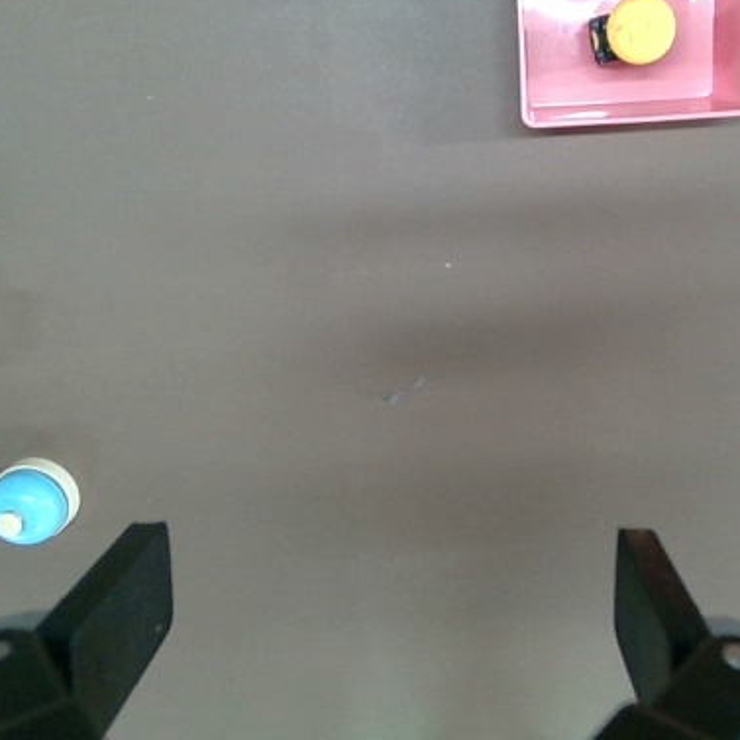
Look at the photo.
Can you see if the yellow button is left of the fingertips? Write 1 for yes and 0 for no.
0
How much more forward travel do the fingers need to be level with the yellow button?
The yellow button: 286 millimetres.
Measure how far the yellow button sits above or below the gripper's centerline in the wrist view.
Go 169 millimetres up.
